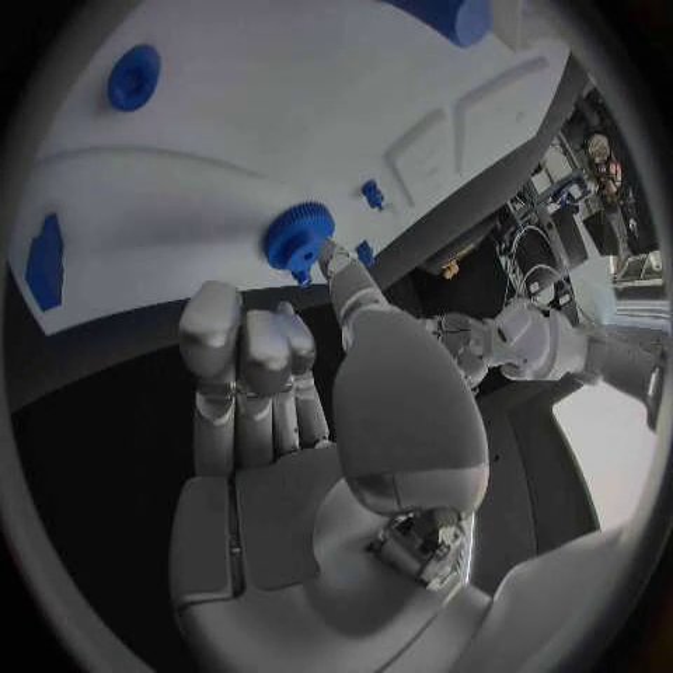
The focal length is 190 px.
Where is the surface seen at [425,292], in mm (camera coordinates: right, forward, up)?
(1474, 2708, 553)

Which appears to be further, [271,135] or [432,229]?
[432,229]

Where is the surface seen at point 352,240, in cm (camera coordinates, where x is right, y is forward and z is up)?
(2.6, 21.4, 9.2)

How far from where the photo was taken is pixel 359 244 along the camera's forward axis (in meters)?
0.232

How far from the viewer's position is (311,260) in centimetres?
15.5

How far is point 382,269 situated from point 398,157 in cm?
33.8

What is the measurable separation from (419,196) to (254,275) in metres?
0.187

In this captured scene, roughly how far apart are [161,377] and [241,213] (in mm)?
410

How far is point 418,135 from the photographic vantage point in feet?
0.318

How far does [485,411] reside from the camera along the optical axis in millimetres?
1989

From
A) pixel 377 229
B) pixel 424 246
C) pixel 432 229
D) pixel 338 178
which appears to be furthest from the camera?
pixel 424 246

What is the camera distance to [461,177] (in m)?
0.170

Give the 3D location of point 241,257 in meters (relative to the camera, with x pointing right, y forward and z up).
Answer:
(-0.071, 0.137, 0.051)

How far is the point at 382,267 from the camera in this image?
0.414 m

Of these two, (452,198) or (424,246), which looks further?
(424,246)

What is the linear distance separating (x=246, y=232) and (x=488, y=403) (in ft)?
10.181

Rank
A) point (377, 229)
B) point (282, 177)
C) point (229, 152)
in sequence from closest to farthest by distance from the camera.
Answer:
point (229, 152) → point (282, 177) → point (377, 229)

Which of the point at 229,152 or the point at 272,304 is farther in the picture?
the point at 272,304

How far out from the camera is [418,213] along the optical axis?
0.225m

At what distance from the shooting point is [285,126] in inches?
2.60

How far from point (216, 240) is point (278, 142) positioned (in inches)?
2.58

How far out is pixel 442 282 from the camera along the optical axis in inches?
99.39

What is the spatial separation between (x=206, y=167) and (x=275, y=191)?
4.5 centimetres
